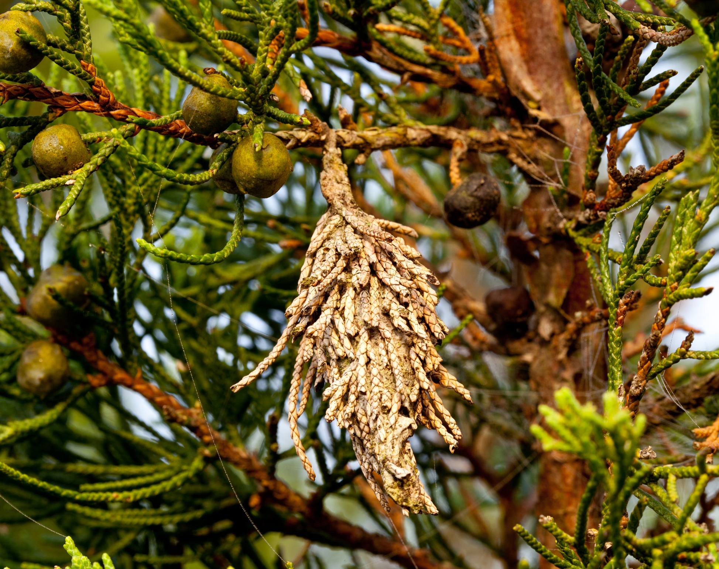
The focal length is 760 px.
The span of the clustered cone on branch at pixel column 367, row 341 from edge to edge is 0.026 metres.
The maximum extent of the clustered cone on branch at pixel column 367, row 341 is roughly 0.046 metres.
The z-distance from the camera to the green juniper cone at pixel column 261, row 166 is 0.090 metres.
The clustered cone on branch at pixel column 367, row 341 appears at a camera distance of 0.089 metres.
